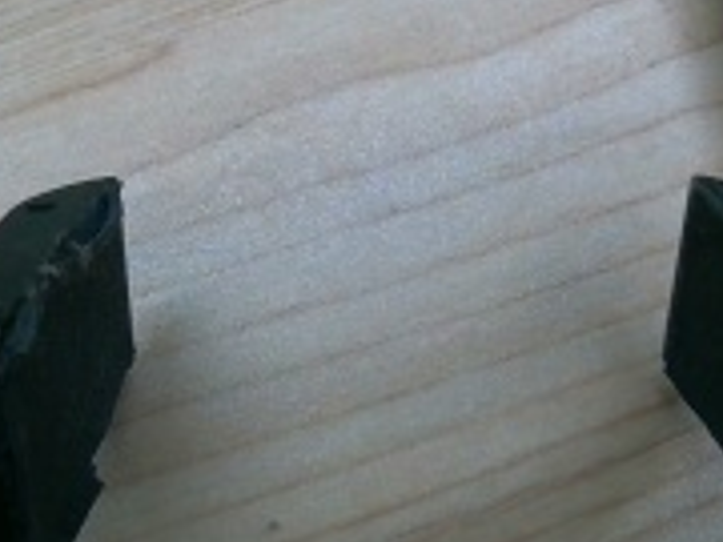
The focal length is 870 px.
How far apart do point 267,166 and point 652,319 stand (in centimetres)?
5.4

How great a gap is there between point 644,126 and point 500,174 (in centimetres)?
2.2

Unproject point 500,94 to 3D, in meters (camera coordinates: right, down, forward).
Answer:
(0.019, -0.025, 0.123)

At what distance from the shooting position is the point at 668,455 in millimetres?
106

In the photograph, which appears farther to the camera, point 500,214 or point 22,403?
point 500,214

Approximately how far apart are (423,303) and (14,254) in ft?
0.171

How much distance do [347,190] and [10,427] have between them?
6.0cm

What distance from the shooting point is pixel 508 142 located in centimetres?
12.0

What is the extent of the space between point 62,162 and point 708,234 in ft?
0.268

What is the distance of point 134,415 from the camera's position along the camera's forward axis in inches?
4.17

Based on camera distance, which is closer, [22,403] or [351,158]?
[22,403]

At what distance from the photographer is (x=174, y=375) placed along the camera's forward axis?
10.8 cm

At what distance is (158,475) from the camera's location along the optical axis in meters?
0.103

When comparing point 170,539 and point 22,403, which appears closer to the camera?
point 22,403

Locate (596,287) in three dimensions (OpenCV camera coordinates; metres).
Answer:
(0.030, 0.002, 0.113)

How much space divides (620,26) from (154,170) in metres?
0.070

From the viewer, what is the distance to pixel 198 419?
4.17 inches

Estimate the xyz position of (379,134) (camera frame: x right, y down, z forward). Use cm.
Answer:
(0.2, -1.9, 12.0)

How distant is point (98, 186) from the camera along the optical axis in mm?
92

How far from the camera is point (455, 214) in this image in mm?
116

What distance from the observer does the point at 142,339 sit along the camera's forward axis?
4.29 inches
